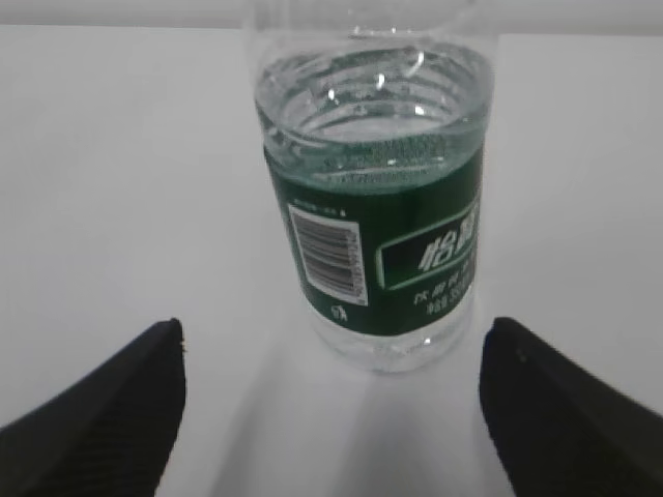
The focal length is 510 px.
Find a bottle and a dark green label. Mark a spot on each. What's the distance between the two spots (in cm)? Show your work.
Bottle: at (397, 243), depth ≈ 12.7 cm
Dark green label: at (385, 261), depth ≈ 13.1 cm
Gap in the image plane ≈ 0.5 cm
Depth gap = 13.1 − 12.7 = 0.4 cm
Total distance = √(gap in the image plane² + depth gap²) = √(0.5² + 0.4²) = 0.6 cm
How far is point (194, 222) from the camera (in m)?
0.244
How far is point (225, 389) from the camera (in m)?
0.173
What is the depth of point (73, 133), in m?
0.326
